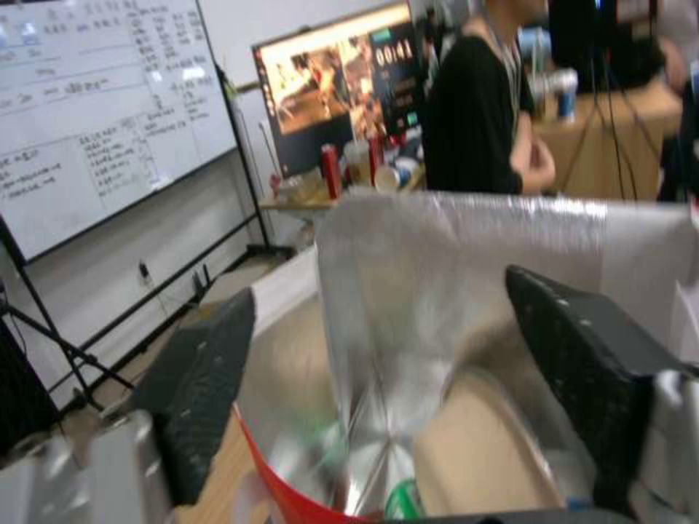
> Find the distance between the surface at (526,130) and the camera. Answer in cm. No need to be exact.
120
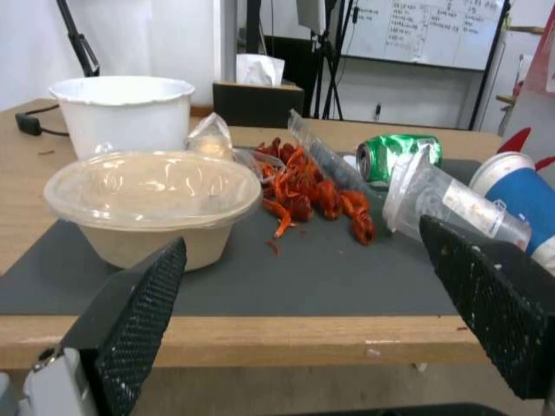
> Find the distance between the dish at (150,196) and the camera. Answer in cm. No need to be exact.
34
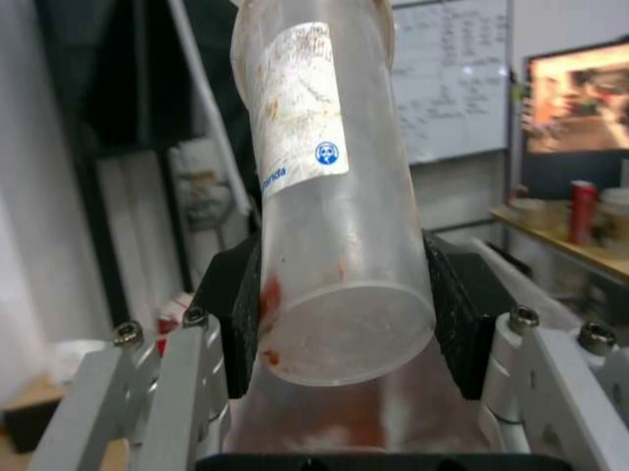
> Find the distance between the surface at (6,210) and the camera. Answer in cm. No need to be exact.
65
